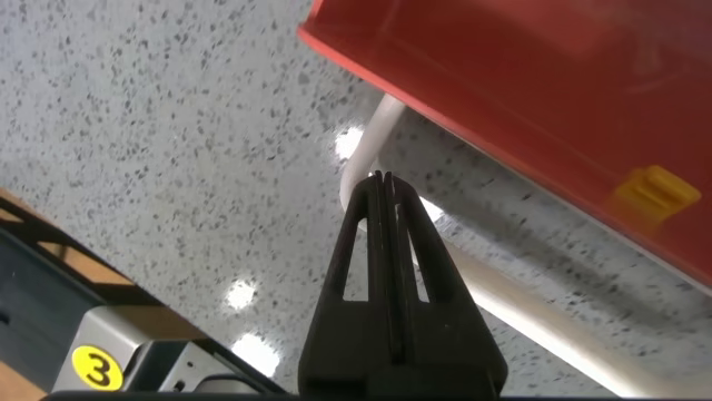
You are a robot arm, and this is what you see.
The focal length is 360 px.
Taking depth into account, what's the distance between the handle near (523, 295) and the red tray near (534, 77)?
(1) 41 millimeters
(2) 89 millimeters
(2)
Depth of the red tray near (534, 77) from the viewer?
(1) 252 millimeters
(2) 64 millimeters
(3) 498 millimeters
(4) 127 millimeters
(4)
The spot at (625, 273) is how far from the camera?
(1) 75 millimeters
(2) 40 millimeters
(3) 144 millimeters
(3)
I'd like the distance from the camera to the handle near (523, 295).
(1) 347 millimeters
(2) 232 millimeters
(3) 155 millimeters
(3)
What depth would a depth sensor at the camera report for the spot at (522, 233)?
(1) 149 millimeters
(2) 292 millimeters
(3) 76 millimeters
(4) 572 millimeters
(1)
